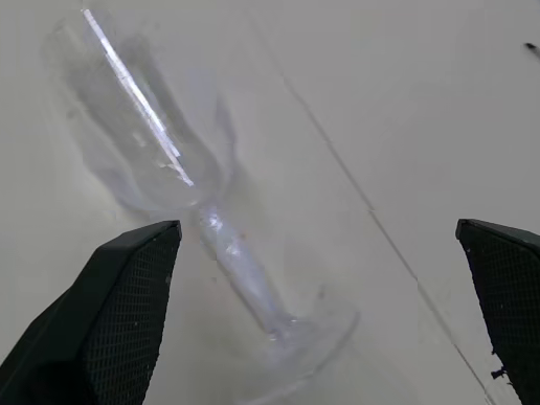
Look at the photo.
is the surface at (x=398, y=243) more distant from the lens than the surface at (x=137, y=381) Yes.
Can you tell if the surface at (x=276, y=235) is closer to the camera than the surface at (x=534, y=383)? No.
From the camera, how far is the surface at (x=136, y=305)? The surface at (x=136, y=305) has a depth from the camera of 0.075m.
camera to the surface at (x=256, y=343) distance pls Looking through the camera, the surface at (x=256, y=343) is about 0.214m away.
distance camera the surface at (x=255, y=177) Along the camera's viewing axis, the surface at (x=255, y=177) is 0.247m out.
